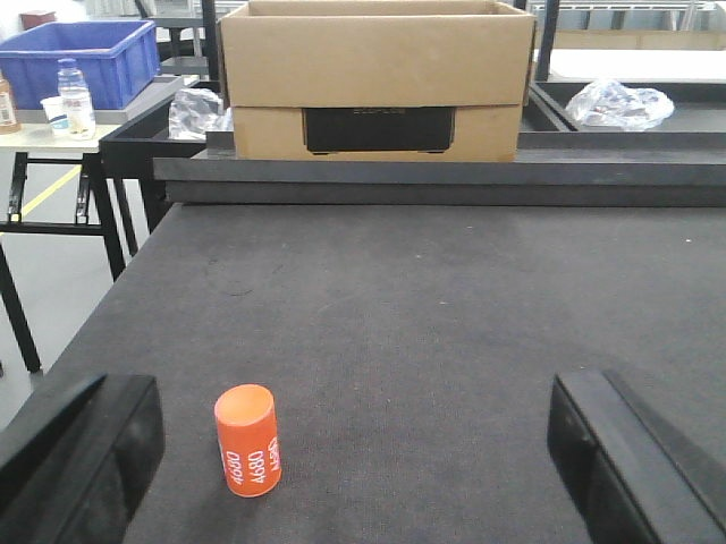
Input: How far apart, point to point, are pixel [380, 188] and pixel [483, 107]? Answer in millimeters.
Output: 207 mm
Input: Quick one: depth of the cardboard box at [376, 78]? Answer in millimeters. Not visible? Then just say 'NOT_FOUND'.
Output: 860 mm
Input: At which pixel can you see a plastic bag, and how far away, in millimeters? Not visible? Then just say 'NOT_FOUND'.
Output: [618, 104], 1579 mm
Input: Next, the distance between pixel [360, 456] and the bottle at [74, 98]. Answer in millimeters. Not visible? Then just say 'NOT_FOUND'.
Output: 1206 mm
Input: Locate the orange cylinder with one point. Not visible? Then just say 'NOT_FOUND'.
Output: [246, 439]
Input: Which is farther out, pixel [58, 95] or pixel [470, 130]?
Output: pixel [58, 95]
